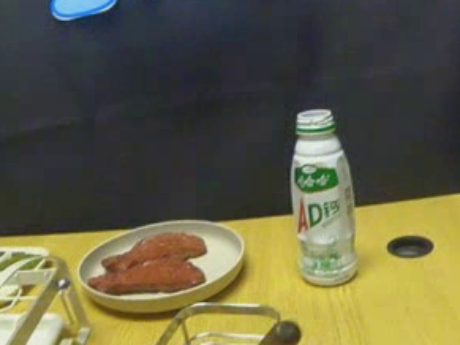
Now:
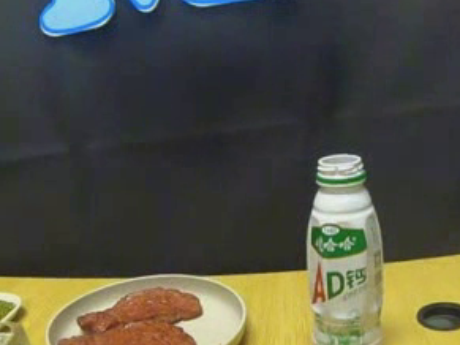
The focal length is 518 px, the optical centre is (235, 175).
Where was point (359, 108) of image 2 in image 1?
[334, 74]
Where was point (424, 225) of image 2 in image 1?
[392, 173]
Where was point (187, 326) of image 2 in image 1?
[195, 261]
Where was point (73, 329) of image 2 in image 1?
[99, 270]
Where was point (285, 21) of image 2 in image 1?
[267, 1]
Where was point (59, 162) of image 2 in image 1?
[74, 130]
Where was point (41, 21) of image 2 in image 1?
[53, 7]
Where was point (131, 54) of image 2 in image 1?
[134, 34]
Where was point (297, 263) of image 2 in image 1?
[285, 207]
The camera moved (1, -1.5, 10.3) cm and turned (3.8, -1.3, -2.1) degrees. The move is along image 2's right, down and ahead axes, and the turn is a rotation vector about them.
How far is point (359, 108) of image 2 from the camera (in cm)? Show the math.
Same point in image 1: (334, 74)
Lens distortion: too large to triangulate
Depth by eye ≈ 59.5 cm
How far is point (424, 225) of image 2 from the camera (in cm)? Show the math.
Same point in image 1: (392, 173)
Lens distortion: too large to triangulate
Depth by eye ≈ 61.1 cm
